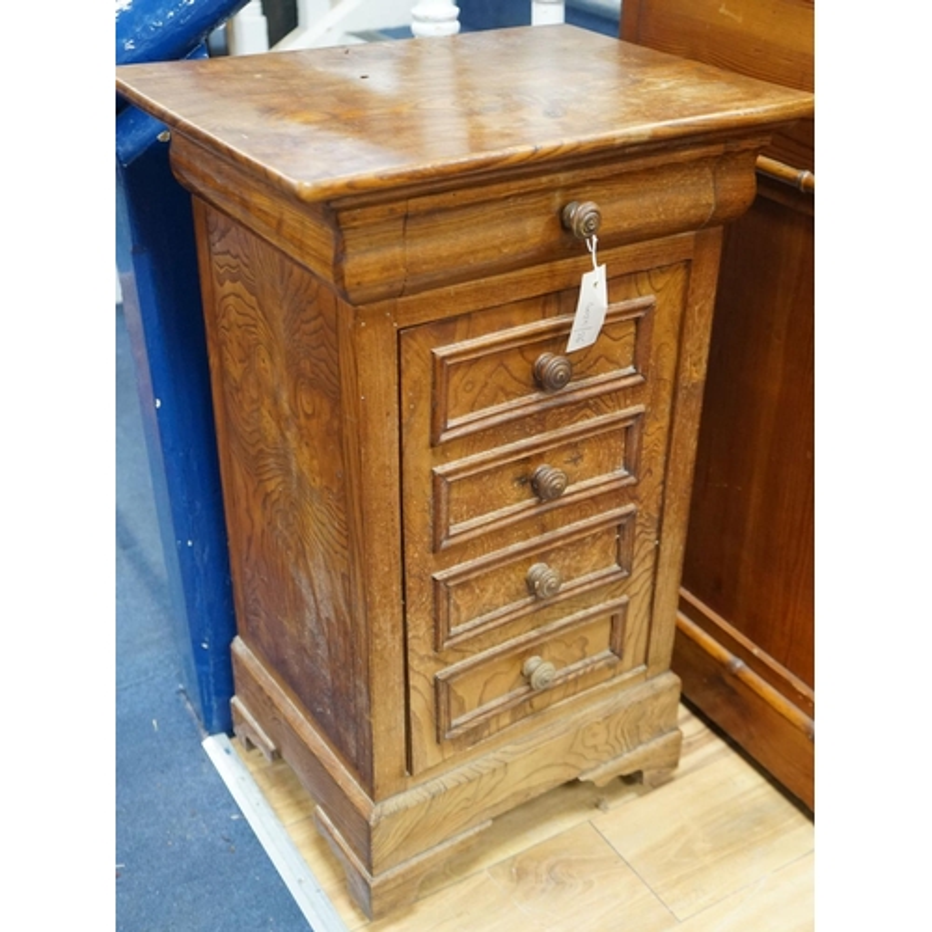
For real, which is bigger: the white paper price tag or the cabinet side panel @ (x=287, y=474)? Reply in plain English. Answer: The cabinet side panel comes out bigger.
